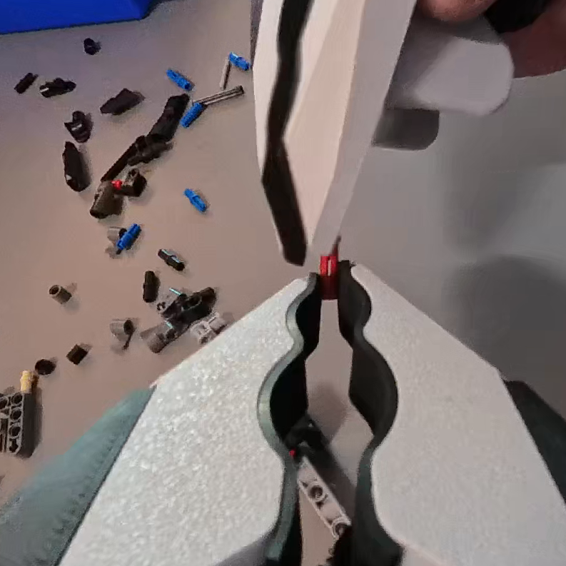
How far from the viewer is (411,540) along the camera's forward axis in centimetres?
6.6

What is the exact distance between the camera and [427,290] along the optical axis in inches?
9.47

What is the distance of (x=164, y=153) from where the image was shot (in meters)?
0.346

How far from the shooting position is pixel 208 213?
308mm

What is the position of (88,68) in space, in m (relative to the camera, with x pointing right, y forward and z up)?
(-0.130, 0.420, 0.143)

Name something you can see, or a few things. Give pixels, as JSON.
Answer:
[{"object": "small red pin", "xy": [329, 275]}]

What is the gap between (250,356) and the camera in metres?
0.101

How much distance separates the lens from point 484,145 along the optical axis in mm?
273

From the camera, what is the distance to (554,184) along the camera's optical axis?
24.8 cm

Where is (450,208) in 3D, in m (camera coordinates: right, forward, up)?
(0.077, 0.260, 0.032)

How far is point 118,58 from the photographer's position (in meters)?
0.415
